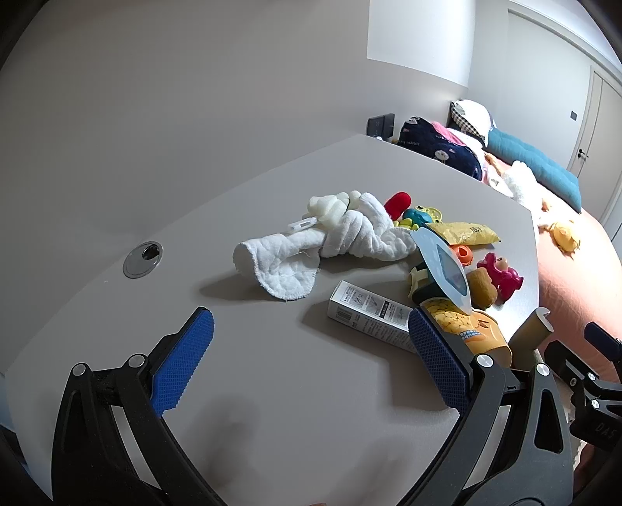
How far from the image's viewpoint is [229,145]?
33.1 cm

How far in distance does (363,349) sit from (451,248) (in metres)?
0.151

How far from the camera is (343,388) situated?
169 millimetres

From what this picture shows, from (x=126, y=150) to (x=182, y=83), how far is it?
0.356 feet

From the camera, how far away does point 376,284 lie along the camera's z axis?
24.6 cm

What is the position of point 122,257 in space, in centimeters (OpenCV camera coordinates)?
(-27.0, 1.4, 26.0)

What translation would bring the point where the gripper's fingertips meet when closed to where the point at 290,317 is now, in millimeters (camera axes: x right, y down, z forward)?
(-21, 30, 86)

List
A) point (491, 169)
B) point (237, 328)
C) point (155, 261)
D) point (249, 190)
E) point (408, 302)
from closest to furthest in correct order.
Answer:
point (237, 328) → point (408, 302) → point (155, 261) → point (249, 190) → point (491, 169)

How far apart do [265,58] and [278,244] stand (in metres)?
0.300

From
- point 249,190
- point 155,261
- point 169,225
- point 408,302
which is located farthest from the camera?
point 249,190

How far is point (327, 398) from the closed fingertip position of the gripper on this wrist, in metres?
0.092

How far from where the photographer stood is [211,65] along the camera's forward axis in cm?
22.9

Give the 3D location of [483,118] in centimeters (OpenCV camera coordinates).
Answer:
(139.4, -105.7, 137.3)

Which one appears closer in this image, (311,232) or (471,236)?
(311,232)

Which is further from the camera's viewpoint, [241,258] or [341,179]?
[341,179]

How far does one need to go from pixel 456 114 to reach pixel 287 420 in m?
2.057

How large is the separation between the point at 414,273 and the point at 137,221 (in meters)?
0.351

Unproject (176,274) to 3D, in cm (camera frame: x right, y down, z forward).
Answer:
(-15.9, 3.2, 24.5)

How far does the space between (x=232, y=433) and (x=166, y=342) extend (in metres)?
0.123

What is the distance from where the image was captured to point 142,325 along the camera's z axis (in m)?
0.194

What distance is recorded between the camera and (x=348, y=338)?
202mm

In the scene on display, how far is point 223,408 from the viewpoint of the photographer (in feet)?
0.495

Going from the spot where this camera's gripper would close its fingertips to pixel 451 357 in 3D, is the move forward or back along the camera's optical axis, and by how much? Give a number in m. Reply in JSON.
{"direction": "back", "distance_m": 0.062}

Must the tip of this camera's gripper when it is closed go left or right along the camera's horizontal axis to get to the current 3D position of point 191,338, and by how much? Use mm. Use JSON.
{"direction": "left", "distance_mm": 50}

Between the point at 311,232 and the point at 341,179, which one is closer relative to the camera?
the point at 311,232

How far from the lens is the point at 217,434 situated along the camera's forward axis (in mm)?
134

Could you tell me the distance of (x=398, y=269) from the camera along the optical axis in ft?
0.858
